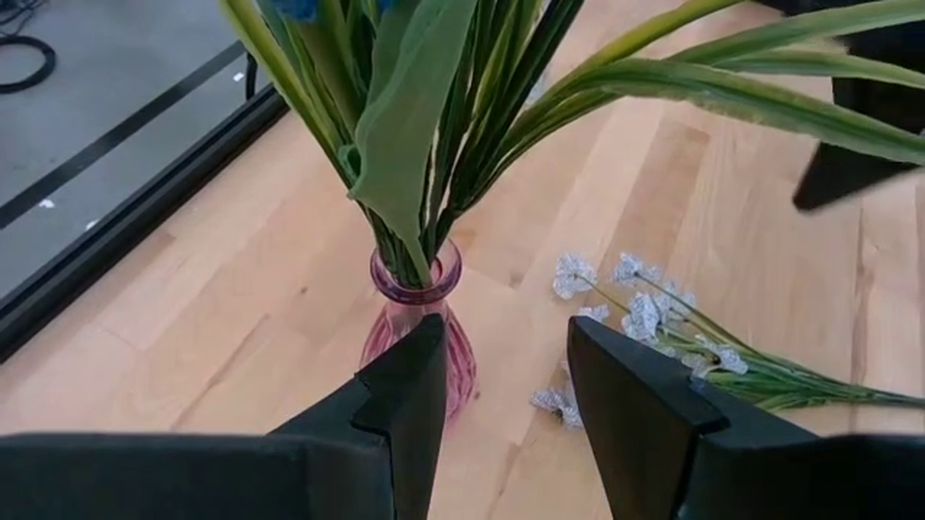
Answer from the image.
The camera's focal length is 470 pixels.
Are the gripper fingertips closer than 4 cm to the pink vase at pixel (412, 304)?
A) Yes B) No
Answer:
B
